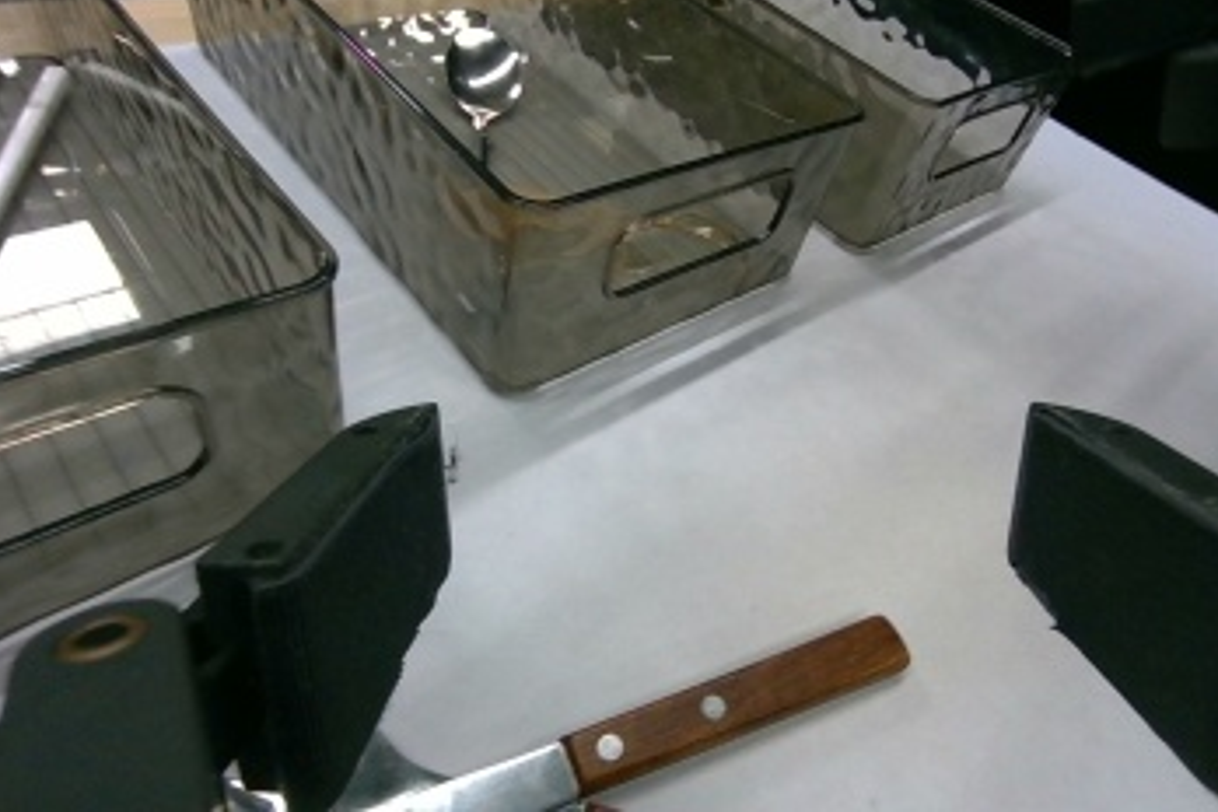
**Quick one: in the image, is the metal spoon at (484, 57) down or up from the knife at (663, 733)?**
Up

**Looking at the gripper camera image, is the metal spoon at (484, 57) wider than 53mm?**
No

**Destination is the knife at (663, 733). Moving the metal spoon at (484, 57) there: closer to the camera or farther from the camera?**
Closer

